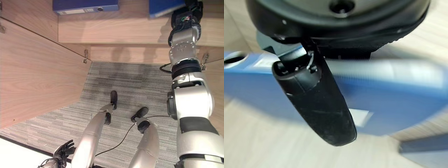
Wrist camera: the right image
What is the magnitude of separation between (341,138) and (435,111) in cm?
10.9

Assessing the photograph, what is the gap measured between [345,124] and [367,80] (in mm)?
43

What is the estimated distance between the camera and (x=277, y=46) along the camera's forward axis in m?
0.053

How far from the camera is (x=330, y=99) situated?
65 millimetres

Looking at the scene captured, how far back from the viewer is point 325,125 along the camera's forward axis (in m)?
0.076

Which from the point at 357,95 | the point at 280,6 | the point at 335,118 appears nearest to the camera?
the point at 280,6

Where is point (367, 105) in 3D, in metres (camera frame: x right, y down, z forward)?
(0.036, 0.021, 0.122)

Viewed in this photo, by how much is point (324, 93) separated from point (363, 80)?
0.152ft

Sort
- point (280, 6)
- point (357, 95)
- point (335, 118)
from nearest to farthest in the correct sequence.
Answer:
point (280, 6), point (335, 118), point (357, 95)

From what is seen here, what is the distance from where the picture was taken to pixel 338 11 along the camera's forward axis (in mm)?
43

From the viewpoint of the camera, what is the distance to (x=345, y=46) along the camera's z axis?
66mm

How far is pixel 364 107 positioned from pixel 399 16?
0.096 m

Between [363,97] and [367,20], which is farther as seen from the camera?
[363,97]

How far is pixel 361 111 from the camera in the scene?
0.435 ft

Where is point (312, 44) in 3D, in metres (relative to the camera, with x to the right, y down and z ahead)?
(-0.012, -0.023, 0.056)

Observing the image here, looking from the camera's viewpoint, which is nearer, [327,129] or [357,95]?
[327,129]

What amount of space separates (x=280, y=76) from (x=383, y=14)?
5.7cm

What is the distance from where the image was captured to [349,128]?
8.5 centimetres

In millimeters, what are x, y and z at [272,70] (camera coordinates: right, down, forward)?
(-37, -10, 62)

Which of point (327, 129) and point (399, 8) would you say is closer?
point (399, 8)

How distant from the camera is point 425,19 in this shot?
0.103 metres

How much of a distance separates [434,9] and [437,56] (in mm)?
51

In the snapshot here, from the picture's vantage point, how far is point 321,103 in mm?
64
